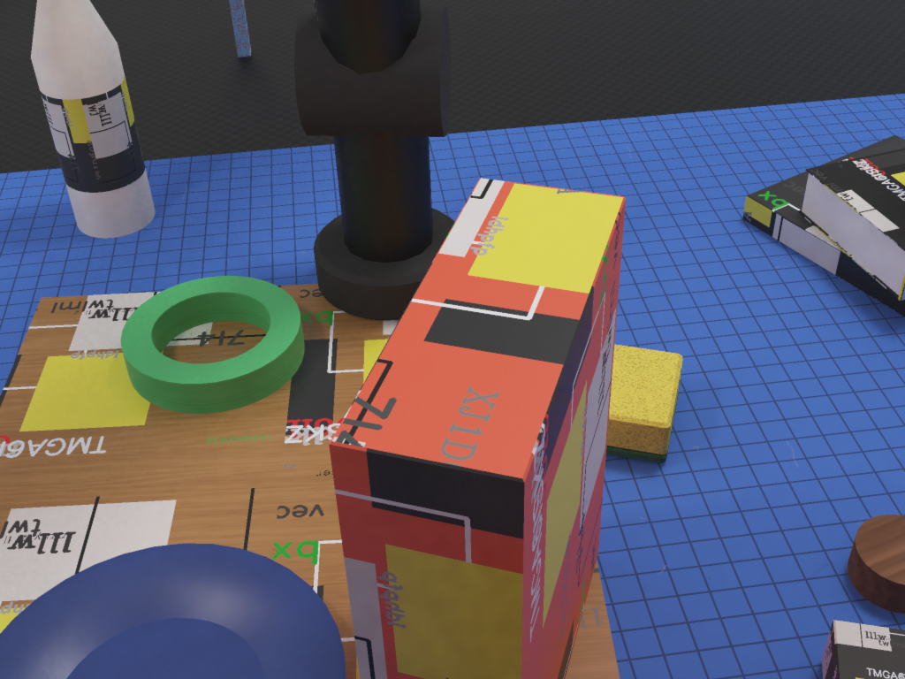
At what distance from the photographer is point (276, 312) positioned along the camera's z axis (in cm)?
72.4

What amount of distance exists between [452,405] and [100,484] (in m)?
0.354

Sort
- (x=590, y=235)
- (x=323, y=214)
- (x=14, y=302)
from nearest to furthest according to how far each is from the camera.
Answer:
(x=590, y=235) → (x=14, y=302) → (x=323, y=214)

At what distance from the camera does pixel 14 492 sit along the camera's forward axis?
635 mm

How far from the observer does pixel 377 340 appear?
73.7cm

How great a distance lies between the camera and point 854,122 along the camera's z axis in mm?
964

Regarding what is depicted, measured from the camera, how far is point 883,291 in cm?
75.1

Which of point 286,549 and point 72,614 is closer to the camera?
point 72,614

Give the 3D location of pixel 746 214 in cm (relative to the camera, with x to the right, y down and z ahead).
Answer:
(22.2, -9.4, 84.0)

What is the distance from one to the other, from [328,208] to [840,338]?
0.395 metres

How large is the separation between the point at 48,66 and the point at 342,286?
25.7 cm

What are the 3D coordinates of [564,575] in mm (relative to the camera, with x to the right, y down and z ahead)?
(46, 97, 457)

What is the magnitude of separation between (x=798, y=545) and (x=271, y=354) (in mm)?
328

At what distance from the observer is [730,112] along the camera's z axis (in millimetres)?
985

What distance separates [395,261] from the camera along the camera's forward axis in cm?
74.7

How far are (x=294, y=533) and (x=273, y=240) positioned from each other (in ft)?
0.992

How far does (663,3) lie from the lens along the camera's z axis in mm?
3596

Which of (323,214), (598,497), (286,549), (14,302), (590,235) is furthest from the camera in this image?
(323,214)

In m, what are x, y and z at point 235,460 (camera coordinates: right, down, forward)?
(-0.127, 0.071, 0.651)

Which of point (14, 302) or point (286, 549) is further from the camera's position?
point (14, 302)

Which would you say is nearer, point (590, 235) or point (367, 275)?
point (590, 235)

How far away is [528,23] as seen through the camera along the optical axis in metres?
3.501

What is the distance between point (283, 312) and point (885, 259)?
39.6cm
